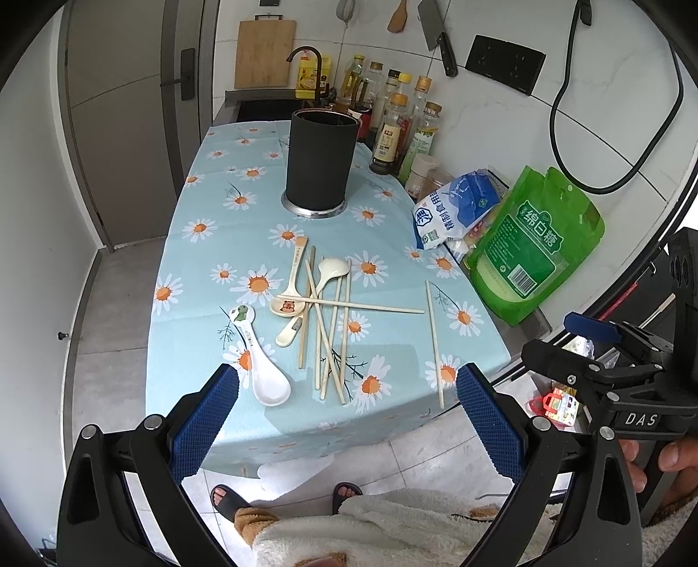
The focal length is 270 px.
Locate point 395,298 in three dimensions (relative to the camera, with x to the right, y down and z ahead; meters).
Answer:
(0.062, 0.009, 0.365)

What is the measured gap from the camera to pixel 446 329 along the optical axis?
348 mm

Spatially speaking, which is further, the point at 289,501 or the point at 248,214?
the point at 289,501

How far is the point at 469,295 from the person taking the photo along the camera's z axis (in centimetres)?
39.5

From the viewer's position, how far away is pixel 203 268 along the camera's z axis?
334mm

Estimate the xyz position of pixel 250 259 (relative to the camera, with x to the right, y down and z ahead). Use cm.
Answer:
(-14.1, -4.5, 35.9)

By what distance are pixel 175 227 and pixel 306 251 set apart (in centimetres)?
23.1

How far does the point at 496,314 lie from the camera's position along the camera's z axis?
383mm

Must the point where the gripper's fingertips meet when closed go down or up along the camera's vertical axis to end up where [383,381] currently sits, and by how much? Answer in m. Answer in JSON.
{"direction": "down", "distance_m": 0.065}

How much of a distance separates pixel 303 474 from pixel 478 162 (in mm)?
1163

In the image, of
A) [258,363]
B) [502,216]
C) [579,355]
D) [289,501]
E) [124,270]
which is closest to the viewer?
[579,355]

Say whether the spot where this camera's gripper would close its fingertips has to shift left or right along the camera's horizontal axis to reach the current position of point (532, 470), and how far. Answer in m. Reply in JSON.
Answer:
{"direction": "right", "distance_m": 0.047}

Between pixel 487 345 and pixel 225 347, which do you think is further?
pixel 487 345

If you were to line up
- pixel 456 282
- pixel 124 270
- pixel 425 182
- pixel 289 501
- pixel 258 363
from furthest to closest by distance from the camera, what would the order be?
pixel 124 270 → pixel 289 501 → pixel 425 182 → pixel 456 282 → pixel 258 363

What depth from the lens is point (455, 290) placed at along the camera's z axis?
0.397 metres

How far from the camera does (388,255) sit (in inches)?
16.40

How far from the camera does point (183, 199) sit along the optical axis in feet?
1.378

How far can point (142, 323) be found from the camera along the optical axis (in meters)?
1.118

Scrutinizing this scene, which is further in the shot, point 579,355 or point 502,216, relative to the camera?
point 502,216

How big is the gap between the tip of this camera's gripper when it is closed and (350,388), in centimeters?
15.9

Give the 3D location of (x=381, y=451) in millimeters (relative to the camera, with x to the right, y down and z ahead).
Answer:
(131, 680, 1004)

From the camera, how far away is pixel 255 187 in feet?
1.553

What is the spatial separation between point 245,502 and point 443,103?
140.2 cm

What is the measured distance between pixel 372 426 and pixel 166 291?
0.331m

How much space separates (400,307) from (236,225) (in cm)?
28.3

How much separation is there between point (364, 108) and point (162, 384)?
2.572ft

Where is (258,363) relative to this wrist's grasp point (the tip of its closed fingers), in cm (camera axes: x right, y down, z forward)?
(-9.8, 4.1, 13.6)
